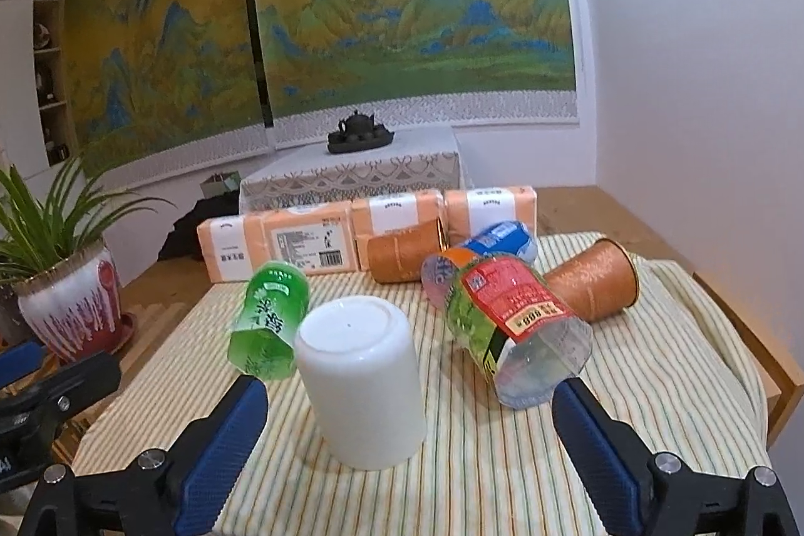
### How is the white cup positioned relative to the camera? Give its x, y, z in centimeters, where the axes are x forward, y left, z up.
(20.0, 2.8, -4.3)

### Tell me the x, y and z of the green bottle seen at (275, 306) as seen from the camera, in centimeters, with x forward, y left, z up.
(32.7, 11.7, -3.0)

